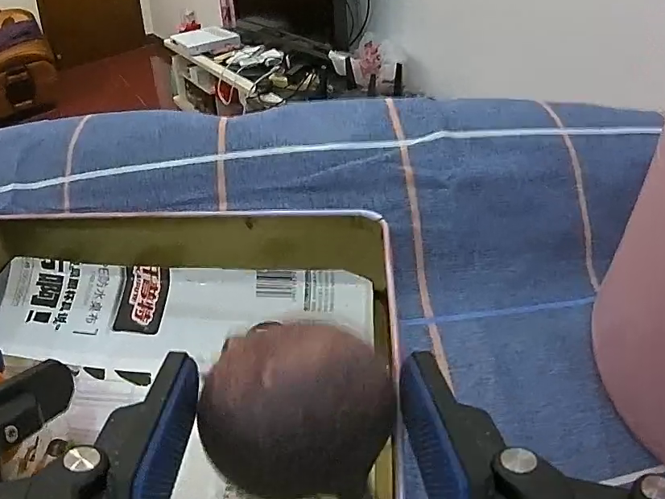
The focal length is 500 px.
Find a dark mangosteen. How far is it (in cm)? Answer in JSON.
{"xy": [299, 407], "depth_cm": 9.1}
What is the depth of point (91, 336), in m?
0.21
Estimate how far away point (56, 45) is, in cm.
365.2
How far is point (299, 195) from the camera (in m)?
0.23
